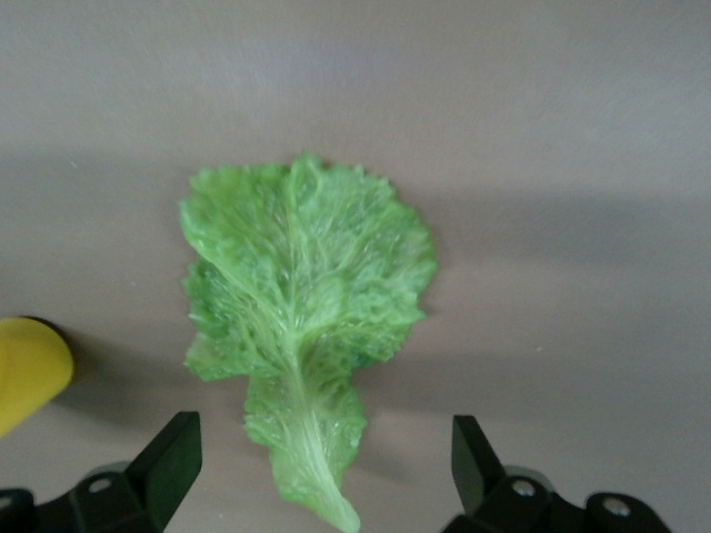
### Please tell me the depth of the spot at pixel column 539, row 459 as seen from the camera. Measure in millimeters. Return JSON.
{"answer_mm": 236}

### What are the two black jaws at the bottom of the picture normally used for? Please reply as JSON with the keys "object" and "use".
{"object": "gripper jaws", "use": "grasping and holding objects"}

### Depth of the lettuce leaf @ column 302, row 312 from the viewer? Measure in millimeters. Return JSON.
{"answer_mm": 193}

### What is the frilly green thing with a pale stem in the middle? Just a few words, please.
A lettuce leaf

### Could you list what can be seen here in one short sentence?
There is a green lettuce leaf, part of a rounded yellow object and two black gripper jaws over a plain greyish-beige surface.

### how far behind the spot at pixel column 373, row 198, depth-wise, is the spot at pixel column 113, row 376? Measure in millimeters. Return JSON.
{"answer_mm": 36}

